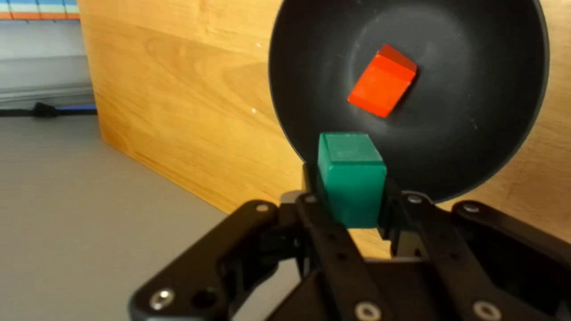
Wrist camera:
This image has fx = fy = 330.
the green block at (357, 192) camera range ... 140 millimeters.
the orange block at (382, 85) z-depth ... 242 millimeters.
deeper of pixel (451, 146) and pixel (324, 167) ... Pixel (451, 146).
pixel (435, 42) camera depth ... 242 millimeters.
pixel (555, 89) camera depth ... 209 millimeters.
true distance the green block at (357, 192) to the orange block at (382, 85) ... 130 millimeters.
